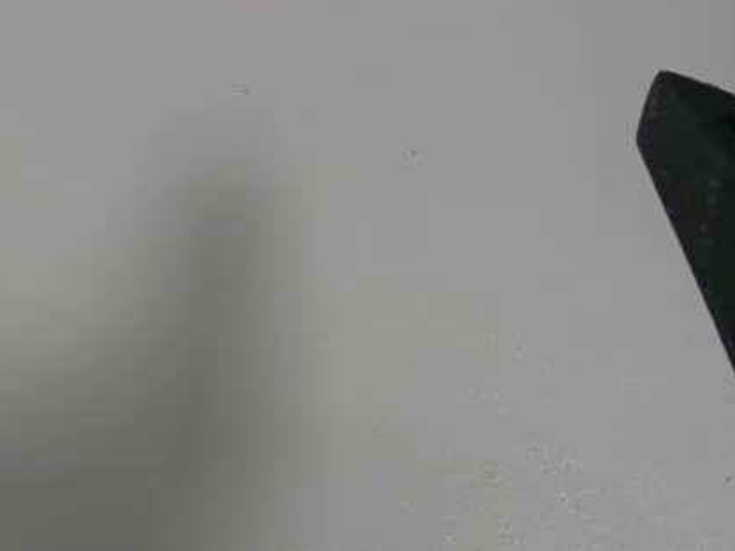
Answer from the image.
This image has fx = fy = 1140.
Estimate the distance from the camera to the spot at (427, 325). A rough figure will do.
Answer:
8 in
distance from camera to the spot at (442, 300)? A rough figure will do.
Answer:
8 in
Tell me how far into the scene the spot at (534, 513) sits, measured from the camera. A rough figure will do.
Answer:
8 in
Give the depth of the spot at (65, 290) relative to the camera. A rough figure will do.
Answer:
8 in
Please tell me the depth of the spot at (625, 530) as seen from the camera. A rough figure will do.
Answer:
8 in
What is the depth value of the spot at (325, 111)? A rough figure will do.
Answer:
8 in
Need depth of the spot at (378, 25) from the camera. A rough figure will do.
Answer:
9 in
